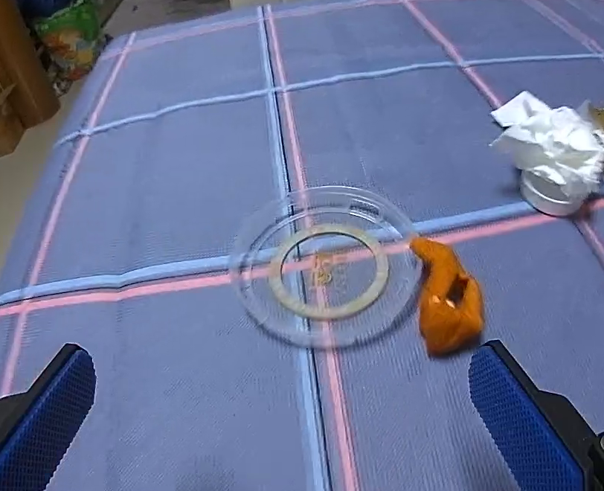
Prompt: what depth is the worktop at pixel <172, 164> at
Response: 28.5 cm.

Prompt: What distance separates the orange scrap at pixel <447, 302> from the camera?
Response: I'd say 17.3 cm.

Prompt: Roughly how far is the worktop at pixel <172, 164> from the orange scrap at pixel <447, 302> in the actual scene?
Response: Around 19.5 cm.

Prompt: What's the spatial distance between point <126, 201> and point <331, 10>?
Response: Best guess: 30.8 cm.

Prompt: depth check: point <126, 201> vs point <493, 465>, which is farther
Response: I'd go with point <126, 201>.

Prompt: Estimate the depth separation of point <331, 10> relative to point <497, 64>.
Response: By about 10.5 cm.

